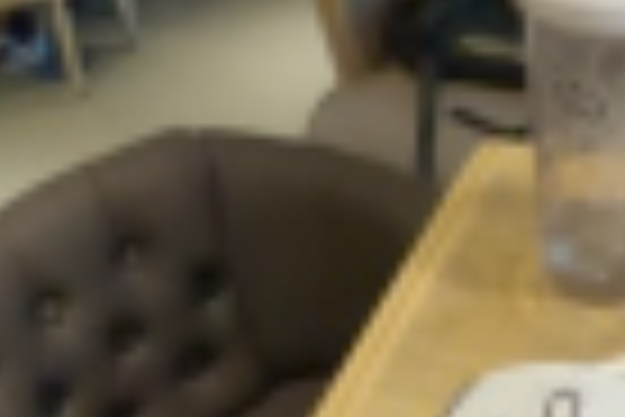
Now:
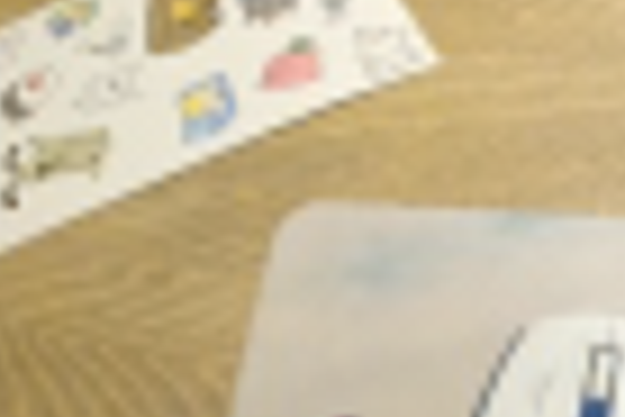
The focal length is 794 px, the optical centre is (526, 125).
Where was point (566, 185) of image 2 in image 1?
out of view
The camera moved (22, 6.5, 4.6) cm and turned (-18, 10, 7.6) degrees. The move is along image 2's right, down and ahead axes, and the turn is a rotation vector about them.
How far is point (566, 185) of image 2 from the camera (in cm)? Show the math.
Match in image 1: out of view, so can't triangulate
Depth ~ 29.5 cm
